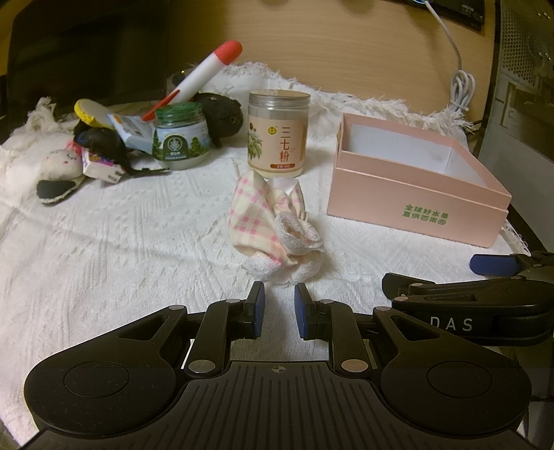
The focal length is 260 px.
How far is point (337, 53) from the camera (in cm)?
37.7
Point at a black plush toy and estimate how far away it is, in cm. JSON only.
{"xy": [221, 111], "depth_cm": 33.8}
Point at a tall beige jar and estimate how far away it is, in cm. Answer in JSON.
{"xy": [277, 135], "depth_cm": 28.0}
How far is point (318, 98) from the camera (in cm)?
39.4
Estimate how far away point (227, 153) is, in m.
0.367
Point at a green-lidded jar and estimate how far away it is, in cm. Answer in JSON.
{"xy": [182, 138], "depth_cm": 29.6}
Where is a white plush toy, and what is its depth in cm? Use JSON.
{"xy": [59, 162], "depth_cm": 25.1}
